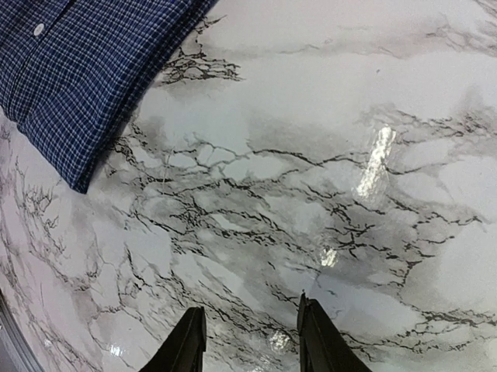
Q: The dark blue checked shirt at column 80, row 60 — depth? Use a full sentence.
A: Seen from the camera, the dark blue checked shirt at column 80, row 60 lies at a depth of 7.1 inches.
Q: Sideways, where's the dark blue checked shirt at column 80, row 60 compared to the fingertips? Use a full sentence.
A: To be in line with the dark blue checked shirt at column 80, row 60, the fingertips should slide 5.4 inches left.
